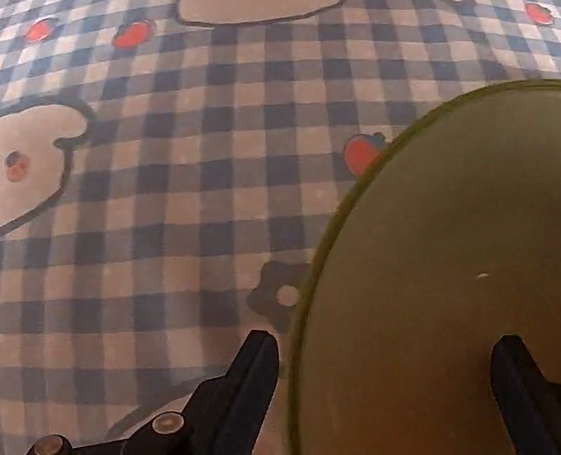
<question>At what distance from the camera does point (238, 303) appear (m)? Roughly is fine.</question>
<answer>0.17 m</answer>
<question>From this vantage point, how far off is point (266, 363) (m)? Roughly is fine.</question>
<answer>0.10 m</answer>
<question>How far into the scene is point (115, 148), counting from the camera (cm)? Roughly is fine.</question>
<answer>20 cm</answer>
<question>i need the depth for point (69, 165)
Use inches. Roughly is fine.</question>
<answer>8 in</answer>
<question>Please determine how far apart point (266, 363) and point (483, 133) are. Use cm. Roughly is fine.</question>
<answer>7 cm</answer>
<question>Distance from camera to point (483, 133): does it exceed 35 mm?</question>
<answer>yes</answer>
